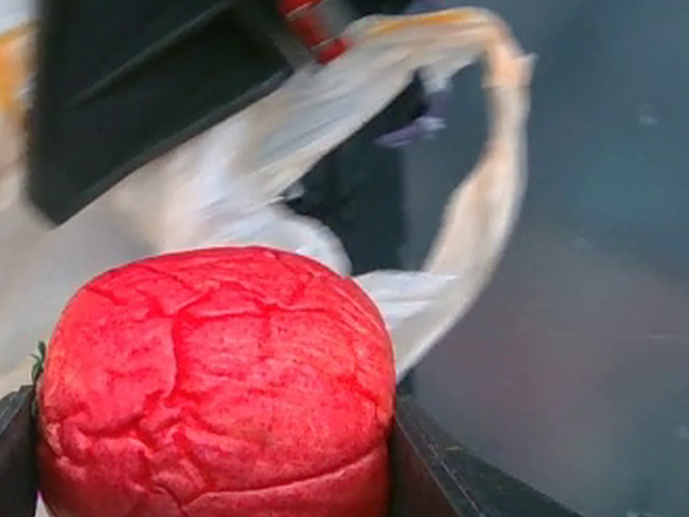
Compute the depth difference, the spot at pixel column 455, row 126 minus the spot at pixel column 501, row 139. Measure in meters.
Answer: about 0.285 m
Estimate the distance between the camera and the wrinkled red fruit located at column 216, row 409. Measure in meters.
Answer: about 0.120 m
Checking: how far is the spot at pixel column 179, row 26 from my camera right now in meters?
Answer: about 0.187 m
